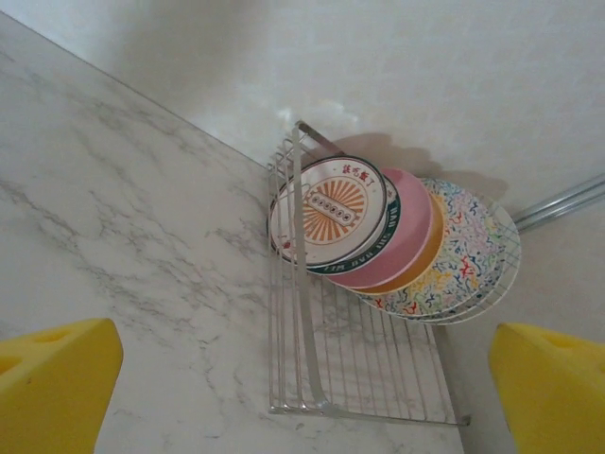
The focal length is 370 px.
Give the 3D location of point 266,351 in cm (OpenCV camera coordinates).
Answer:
(-4.3, 15.5, 45.5)

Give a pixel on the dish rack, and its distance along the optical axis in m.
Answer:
(350,369), 0.551 m

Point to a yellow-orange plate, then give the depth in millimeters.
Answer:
(433, 257), 499 millimeters

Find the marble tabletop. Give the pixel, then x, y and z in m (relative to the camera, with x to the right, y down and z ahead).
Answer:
[123, 236], at (-0.188, 0.012, 0.389)

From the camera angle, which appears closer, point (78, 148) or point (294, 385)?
point (78, 148)

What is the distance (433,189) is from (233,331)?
40.6 cm

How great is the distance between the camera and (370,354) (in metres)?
0.60

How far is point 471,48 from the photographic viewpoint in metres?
0.47

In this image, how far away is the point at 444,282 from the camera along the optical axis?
0.54 metres

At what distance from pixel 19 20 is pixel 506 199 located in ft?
2.71

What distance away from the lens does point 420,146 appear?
0.61m

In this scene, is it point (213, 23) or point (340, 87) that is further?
point (340, 87)

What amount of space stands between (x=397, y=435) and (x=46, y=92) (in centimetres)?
65.0

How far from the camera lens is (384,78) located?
0.50 meters

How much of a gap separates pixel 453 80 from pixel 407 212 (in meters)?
0.20

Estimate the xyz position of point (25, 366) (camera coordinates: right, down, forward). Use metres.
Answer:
(-0.051, 0.026, 0.068)

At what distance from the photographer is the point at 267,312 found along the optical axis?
487 millimetres

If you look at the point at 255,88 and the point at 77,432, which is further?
the point at 255,88

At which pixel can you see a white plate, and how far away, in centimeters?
(331,213), 50.6 centimeters

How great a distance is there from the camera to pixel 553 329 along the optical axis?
0.69m

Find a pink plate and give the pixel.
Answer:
(411,227)

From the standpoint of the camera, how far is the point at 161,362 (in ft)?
1.17
